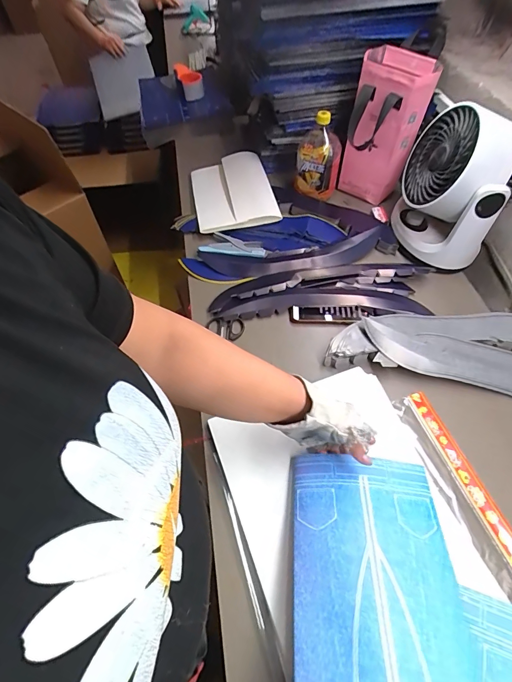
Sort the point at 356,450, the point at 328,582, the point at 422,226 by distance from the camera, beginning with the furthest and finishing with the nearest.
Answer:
the point at 422,226, the point at 356,450, the point at 328,582

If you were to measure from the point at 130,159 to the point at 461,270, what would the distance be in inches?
64.78

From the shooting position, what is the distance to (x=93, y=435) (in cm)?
18.7

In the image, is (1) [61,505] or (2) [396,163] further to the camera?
(2) [396,163]

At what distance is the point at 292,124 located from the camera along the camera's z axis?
88.9 centimetres

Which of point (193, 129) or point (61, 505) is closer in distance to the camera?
point (61, 505)

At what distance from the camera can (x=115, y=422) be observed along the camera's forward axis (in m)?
0.20

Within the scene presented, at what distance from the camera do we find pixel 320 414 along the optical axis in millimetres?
470

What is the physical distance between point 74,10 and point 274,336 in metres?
2.20

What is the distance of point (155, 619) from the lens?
0.19m

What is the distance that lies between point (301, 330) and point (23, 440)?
0.62 m

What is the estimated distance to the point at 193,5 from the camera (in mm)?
1782

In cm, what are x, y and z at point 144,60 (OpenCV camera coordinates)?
(-54.0, -136.3, 178.6)

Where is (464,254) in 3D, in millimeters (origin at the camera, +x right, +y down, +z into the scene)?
(442, -183, 780)

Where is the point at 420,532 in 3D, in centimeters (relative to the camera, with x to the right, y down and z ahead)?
(21.6, 25.1, 48.4)

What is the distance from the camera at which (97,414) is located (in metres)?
0.19

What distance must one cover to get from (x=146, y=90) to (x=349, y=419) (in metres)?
1.34

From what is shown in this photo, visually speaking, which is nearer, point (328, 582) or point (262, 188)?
point (328, 582)

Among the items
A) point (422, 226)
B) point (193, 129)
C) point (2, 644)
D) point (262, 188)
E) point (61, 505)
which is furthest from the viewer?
point (193, 129)

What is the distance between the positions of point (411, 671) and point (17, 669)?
0.41 m

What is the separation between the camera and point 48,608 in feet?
0.50

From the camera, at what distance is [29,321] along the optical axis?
17.8 cm

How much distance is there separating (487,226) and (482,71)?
43.6 centimetres
